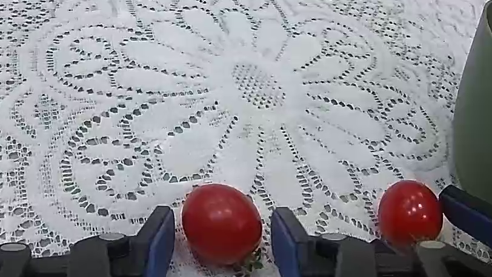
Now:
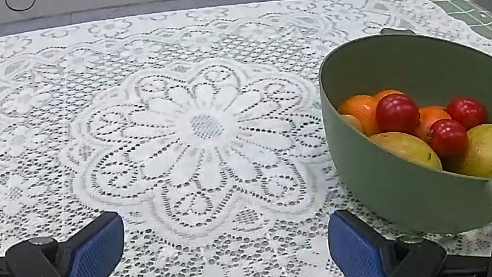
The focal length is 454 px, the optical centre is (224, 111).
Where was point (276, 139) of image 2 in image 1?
[363, 122]
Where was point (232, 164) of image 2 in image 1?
[314, 162]
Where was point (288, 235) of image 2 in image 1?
out of view
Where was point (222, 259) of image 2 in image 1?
out of view
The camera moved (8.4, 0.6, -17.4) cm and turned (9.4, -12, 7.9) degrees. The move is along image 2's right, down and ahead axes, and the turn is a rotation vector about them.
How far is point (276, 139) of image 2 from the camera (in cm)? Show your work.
Same point in image 1: (363, 122)
Lens distortion: small
Corrected for the turn = (363, 122) rotated by (-9.4, 12, -7.9) degrees = (485, 174)
Disparity in x = 485 − 276 = 209 px
Pixels from centre = 485 − 224 = 261 px
Depth = (focal length × move right − pixels from centre × move ahead) / disparity = (454 × 8.4 − 261 × (-17.4)) / 209 = (3813.6 − (-4541.4)) / 209 = 8355 / 209 = 40.0 cm
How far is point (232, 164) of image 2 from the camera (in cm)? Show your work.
Same point in image 1: (314, 162)
Lens distortion: small
Corrected for the turn = (314, 162) rotated by (-9.4, 12, -7.9) degrees = (436, 225)
Disparity in x = 436 − 232 = 204 px
Pixels from centre = 436 − 224 = 212 px
Depth = (focal length × move right − pixels from centre × move ahead) / disparity = (454 × 8.4 − 212 × (-17.4)) / 204 = (3813.6 − (-3688.8)) / 204 = 7502.4 / 204 = 36.8 cm
